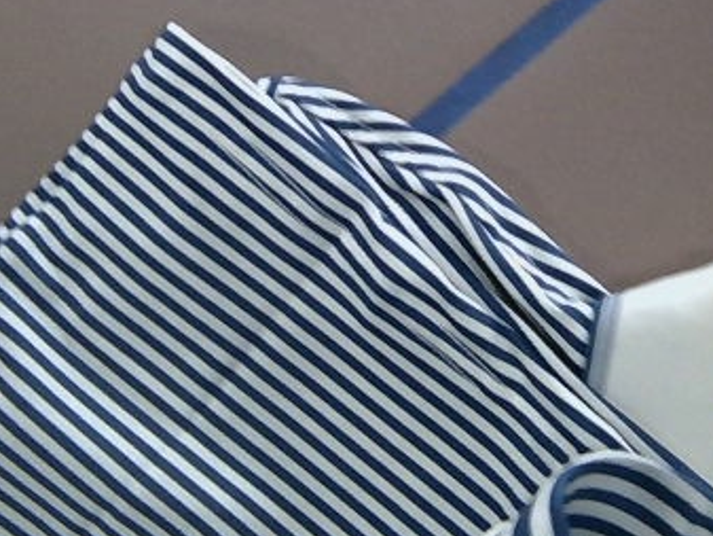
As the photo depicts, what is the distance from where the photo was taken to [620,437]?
263 mm

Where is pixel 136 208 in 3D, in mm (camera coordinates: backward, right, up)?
(-290, -65, 18)

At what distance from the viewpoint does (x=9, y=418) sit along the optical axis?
0.288 metres

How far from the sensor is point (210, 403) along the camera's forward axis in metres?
0.286

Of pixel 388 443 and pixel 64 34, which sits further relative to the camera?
pixel 64 34

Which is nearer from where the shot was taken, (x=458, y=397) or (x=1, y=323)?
(x=458, y=397)

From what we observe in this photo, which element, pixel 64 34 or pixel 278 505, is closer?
pixel 278 505

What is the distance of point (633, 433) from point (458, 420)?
47 millimetres

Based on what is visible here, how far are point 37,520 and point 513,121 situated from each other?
7.08 inches

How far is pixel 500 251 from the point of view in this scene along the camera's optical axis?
0.266m

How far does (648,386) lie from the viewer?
0.264 meters

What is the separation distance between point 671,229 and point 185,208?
140mm

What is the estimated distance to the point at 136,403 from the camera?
288mm

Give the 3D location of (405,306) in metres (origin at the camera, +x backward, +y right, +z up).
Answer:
(-0.274, 0.014, -0.010)

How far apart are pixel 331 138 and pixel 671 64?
0.334 feet

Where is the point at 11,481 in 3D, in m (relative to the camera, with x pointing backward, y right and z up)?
(-0.289, -0.099, -0.061)

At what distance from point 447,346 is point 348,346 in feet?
0.092

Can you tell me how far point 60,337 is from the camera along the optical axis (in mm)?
291

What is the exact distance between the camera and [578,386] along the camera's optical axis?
0.264 m

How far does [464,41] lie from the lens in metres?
0.288

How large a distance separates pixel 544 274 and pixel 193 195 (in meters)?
0.103
